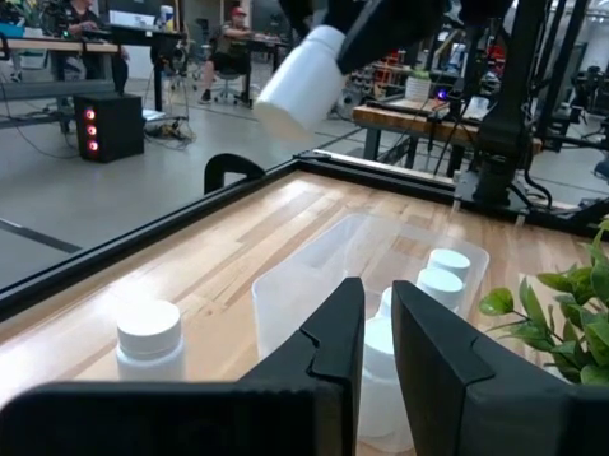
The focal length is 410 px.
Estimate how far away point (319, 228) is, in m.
0.575
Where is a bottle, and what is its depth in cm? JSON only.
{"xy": [150, 352], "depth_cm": 24.1}
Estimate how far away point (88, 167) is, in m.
3.118
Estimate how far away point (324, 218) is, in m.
0.611
